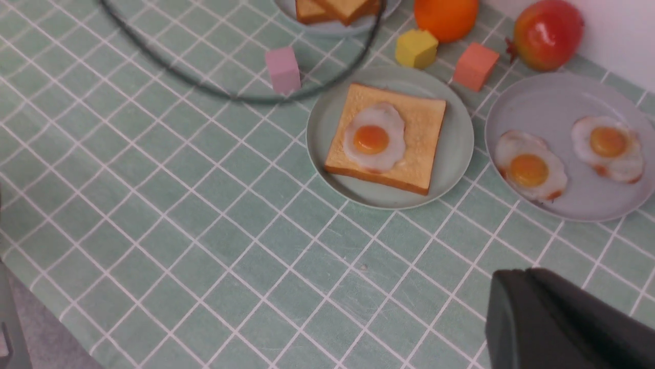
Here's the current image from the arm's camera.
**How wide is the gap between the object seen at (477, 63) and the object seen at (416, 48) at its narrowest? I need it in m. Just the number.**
0.03

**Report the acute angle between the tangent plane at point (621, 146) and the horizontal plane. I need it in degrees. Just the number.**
4

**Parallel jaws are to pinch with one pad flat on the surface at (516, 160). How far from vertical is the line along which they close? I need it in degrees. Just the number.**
12

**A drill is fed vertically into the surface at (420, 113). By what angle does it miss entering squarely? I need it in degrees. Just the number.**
4

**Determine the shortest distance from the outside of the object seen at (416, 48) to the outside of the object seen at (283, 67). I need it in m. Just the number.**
0.12

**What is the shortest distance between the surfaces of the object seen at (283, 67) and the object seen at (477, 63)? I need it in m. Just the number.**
0.19

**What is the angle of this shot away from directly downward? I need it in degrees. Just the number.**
26

